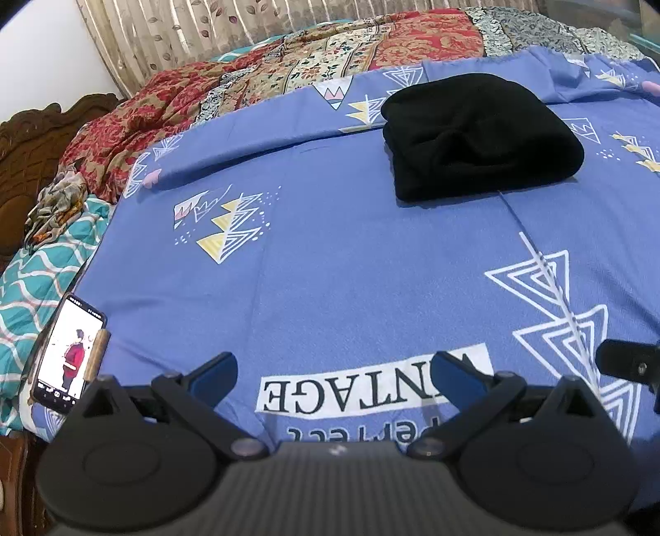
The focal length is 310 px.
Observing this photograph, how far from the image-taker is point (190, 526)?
3.4 centimetres

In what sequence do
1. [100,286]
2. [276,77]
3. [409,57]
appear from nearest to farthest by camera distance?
1. [100,286]
2. [409,57]
3. [276,77]

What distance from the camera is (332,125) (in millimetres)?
475

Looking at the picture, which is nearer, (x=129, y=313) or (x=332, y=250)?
(x=332, y=250)

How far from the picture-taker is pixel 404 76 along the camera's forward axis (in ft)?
1.510

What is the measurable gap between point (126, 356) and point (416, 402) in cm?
31.7

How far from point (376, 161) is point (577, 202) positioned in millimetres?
258

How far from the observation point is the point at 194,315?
0.956ft

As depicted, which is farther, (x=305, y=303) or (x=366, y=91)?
(x=366, y=91)

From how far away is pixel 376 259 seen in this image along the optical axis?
0.274m

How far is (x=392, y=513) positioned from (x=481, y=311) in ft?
0.637

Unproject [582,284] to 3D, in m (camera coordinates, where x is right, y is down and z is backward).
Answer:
(0.191, 0.001, -0.184)

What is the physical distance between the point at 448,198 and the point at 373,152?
15.8cm

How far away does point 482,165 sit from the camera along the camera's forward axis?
0.262 meters

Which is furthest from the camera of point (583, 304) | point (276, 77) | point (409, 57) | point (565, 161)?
point (276, 77)

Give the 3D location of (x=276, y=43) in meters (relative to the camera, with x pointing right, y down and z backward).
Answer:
(-0.220, -0.864, -0.840)

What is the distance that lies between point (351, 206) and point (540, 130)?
0.222 m

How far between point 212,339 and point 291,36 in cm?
109.5

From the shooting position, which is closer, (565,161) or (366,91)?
(565,161)

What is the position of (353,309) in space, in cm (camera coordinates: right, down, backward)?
(1.2, 2.1, -24.7)

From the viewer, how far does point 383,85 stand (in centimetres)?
47.5

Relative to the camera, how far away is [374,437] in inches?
6.98

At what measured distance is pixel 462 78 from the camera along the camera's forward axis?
1.017ft
